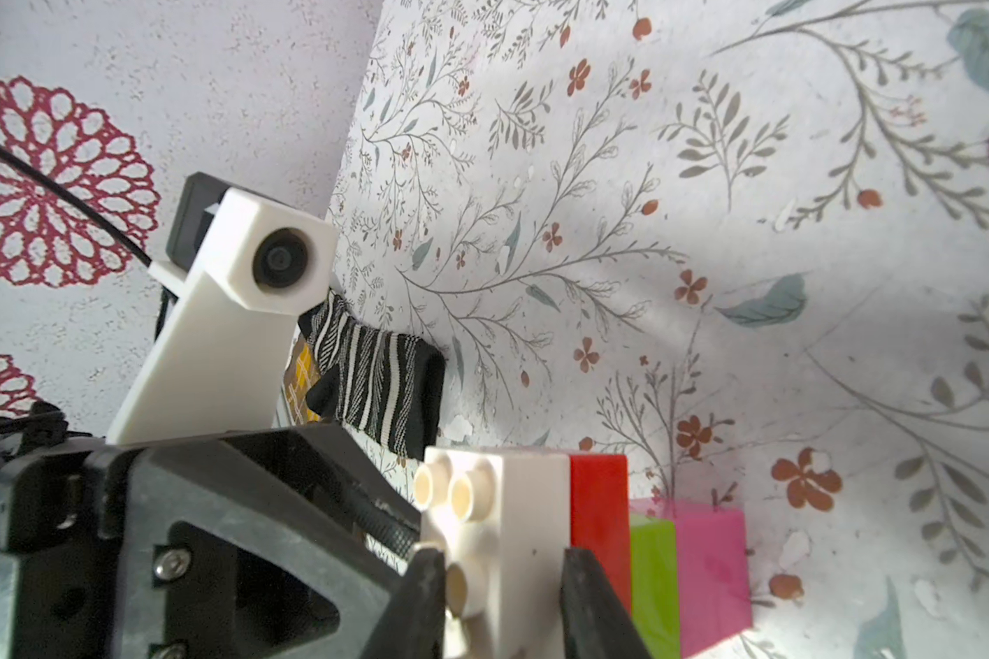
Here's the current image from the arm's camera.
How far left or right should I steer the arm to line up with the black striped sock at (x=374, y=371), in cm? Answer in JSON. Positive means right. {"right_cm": -10.5}
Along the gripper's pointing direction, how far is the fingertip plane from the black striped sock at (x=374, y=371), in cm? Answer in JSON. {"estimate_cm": 25.3}
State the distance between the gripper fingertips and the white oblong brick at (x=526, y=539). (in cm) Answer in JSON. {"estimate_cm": 1.2}
